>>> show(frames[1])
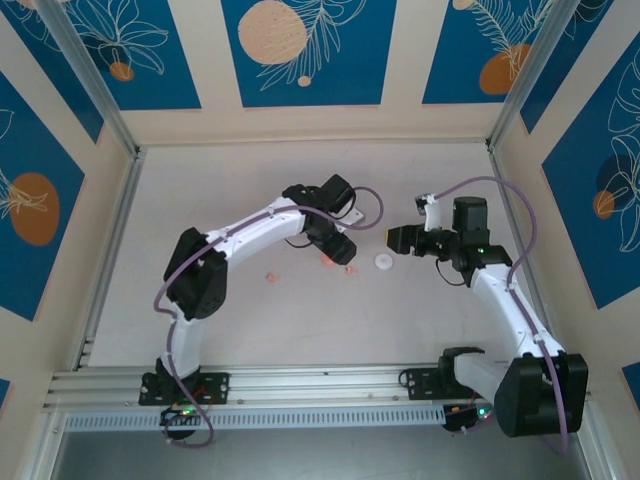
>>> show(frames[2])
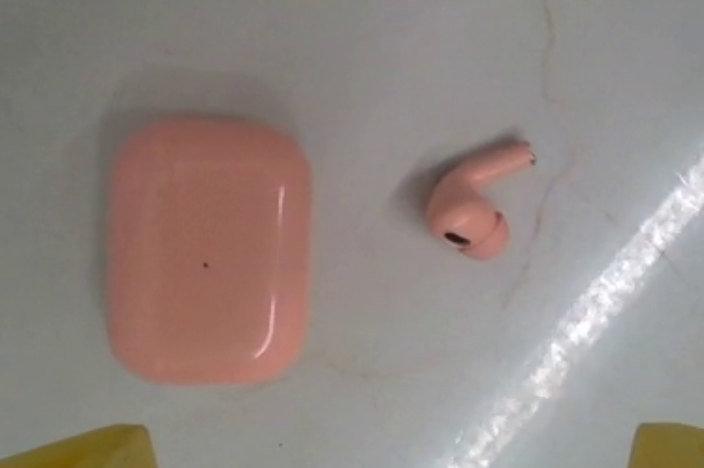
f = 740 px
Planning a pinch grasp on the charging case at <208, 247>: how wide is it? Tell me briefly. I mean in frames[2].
I'd put it at 43 millimetres.

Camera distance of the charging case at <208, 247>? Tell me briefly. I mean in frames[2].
I'd say 157 millimetres.

